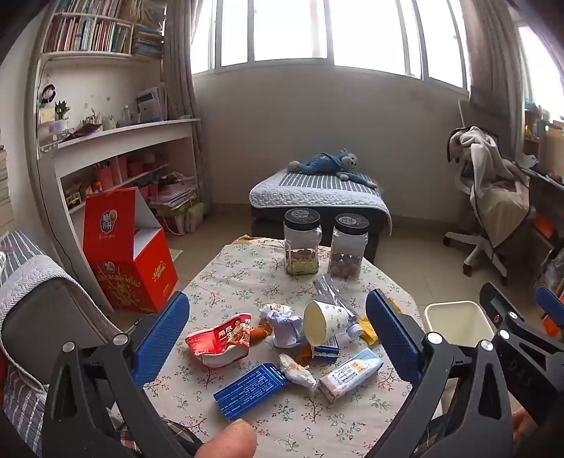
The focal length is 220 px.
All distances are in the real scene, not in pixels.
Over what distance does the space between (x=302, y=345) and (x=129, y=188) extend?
749 millimetres

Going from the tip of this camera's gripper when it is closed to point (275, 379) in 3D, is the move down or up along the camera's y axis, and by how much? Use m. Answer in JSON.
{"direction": "down", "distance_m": 0.207}

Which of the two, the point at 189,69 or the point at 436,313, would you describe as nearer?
the point at 436,313

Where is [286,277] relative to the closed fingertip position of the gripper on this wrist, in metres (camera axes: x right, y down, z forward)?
(0.023, 0.087, 0.465)

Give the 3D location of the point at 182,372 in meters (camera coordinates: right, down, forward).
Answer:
(-0.187, 0.273, 0.331)

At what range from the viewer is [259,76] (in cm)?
113.1

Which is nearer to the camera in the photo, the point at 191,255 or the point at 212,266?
the point at 212,266

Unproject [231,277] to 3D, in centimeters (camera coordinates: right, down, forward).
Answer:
(-13.1, 12.4, 60.1)

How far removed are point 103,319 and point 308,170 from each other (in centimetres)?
105.1

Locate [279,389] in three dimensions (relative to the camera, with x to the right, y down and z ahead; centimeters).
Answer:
(0.3, 27.8, 31.6)

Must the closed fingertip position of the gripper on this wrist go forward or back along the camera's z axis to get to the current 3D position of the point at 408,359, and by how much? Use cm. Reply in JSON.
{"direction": "back", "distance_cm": 6.5}

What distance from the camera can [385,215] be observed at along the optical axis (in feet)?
2.519

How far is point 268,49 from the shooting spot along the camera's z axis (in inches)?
41.53

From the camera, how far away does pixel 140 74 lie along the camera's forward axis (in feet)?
3.294

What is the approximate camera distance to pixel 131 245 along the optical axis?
2.060 feet

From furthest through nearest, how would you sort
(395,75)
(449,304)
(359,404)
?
1. (395,75)
2. (449,304)
3. (359,404)

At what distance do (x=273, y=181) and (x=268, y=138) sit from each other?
50.0 cm

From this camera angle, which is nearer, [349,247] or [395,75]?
[349,247]

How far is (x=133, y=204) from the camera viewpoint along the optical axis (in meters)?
0.635

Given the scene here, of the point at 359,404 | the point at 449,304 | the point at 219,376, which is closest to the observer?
the point at 359,404

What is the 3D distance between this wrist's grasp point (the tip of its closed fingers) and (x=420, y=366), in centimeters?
9.2

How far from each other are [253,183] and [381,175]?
0.874 m

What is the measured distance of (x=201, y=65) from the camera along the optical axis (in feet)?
3.831

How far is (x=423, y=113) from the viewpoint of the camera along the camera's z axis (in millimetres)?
1006

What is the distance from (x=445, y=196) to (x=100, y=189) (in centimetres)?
221.0

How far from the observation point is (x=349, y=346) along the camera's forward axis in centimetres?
39.1

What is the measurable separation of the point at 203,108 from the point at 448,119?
1699mm
